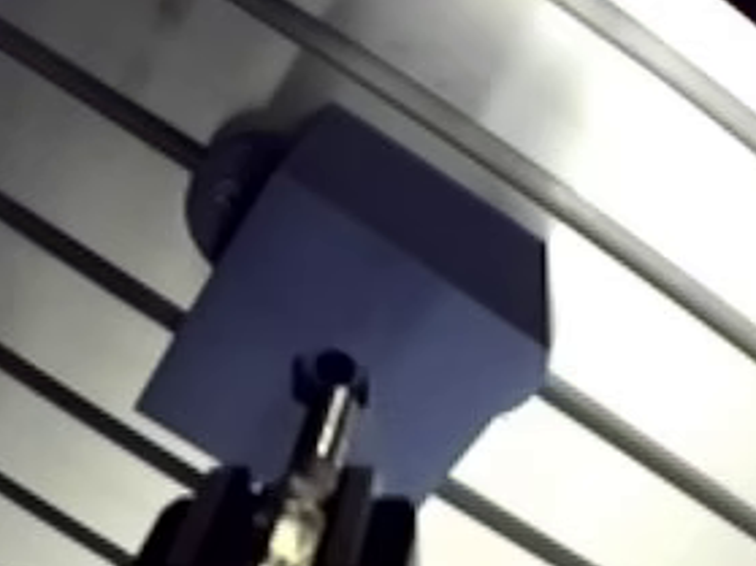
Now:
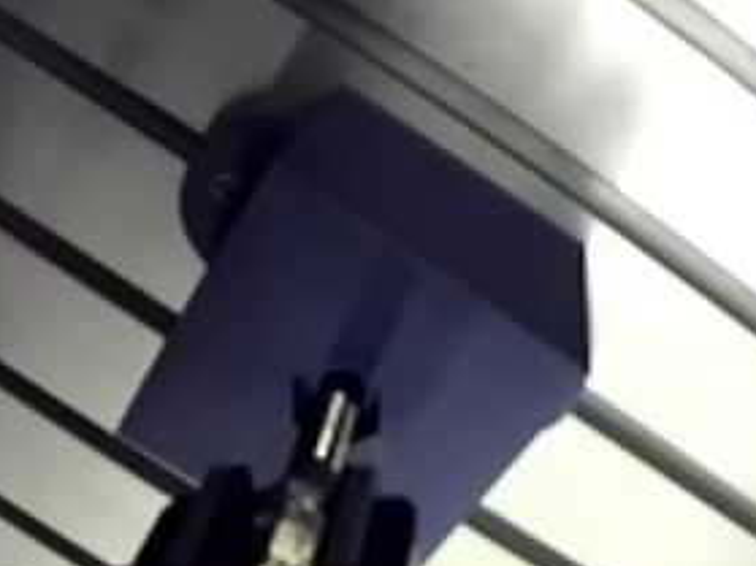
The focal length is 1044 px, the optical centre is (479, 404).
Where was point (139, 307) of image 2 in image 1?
[150, 305]
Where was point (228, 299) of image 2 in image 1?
[233, 297]
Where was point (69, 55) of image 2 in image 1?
[83, 75]
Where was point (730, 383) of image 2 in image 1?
[681, 367]
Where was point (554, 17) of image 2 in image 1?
[519, 42]
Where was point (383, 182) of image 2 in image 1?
[370, 188]
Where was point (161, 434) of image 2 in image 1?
[169, 421]
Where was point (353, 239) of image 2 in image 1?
[345, 236]
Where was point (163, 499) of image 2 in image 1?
[169, 487]
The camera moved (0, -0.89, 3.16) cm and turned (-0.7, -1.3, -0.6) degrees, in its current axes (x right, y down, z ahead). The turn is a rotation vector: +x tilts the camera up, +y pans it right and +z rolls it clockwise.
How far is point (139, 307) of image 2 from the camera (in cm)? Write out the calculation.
Same point in image 1: (150, 305)
Lens distortion: too large to triangulate
Depth ≈ 28.8 cm
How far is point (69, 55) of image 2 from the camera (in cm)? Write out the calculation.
Same point in image 1: (83, 75)
Lens distortion: too large to triangulate
Depth ≈ 25.6 cm
